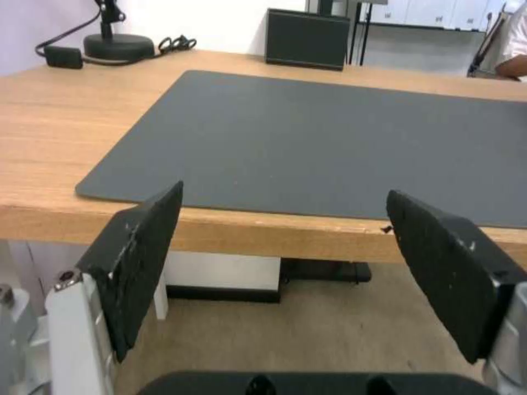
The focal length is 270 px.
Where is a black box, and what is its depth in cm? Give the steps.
Pixel: (301, 39)
Edge pixels: (266, 35), (346, 43)
Size in the image = √((346 − 266)² + (43 − 35)²) = 80 px
Actual size ≈ 20.3 cm
Distance from the camera = focal length × actual size / size in the image = 270 × 20.3 / 80 = 68.5 cm
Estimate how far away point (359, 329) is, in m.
1.140
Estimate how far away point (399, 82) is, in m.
0.654
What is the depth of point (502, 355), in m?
0.075
